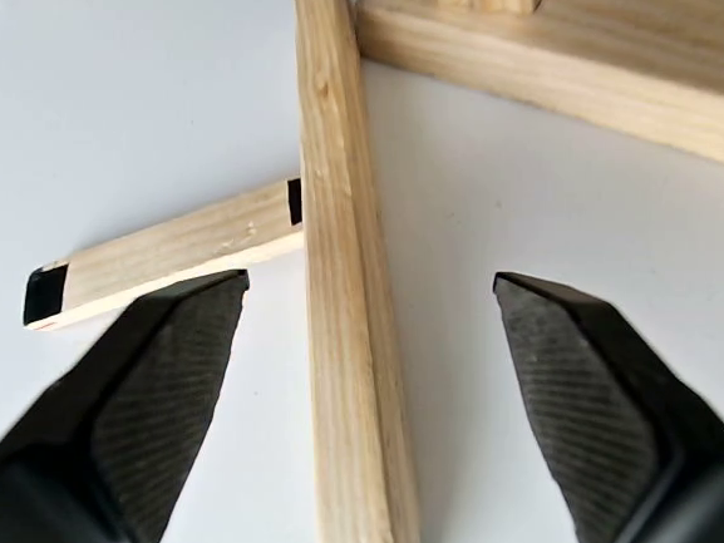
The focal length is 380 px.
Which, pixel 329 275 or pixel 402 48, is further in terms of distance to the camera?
pixel 402 48

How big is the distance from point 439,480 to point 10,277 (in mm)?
200

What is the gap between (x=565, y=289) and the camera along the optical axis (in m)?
0.079

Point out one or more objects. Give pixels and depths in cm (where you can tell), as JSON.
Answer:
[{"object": "short crossbar", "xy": [173, 251], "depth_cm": 15.9}, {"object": "white counter", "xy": [123, 85]}, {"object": "loose leg", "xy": [349, 336], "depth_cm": 11.2}]

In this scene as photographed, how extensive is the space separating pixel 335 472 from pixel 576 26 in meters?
0.175

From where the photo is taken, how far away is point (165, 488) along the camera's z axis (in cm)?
6.4

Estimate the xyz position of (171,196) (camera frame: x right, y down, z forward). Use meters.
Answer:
(-0.085, -0.034, 0.173)

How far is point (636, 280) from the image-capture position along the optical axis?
12.5 cm

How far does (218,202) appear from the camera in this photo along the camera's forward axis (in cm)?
16.6

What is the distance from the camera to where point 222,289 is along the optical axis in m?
0.087

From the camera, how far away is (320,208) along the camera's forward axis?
0.129 metres

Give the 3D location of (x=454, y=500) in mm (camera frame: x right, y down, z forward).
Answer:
(28, 68, 113)

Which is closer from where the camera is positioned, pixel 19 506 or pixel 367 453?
pixel 19 506

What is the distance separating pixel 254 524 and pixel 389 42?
18.9 centimetres

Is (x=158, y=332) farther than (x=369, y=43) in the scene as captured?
No

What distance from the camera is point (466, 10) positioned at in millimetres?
152

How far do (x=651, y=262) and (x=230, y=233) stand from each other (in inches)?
6.10

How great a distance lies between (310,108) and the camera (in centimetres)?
14.6
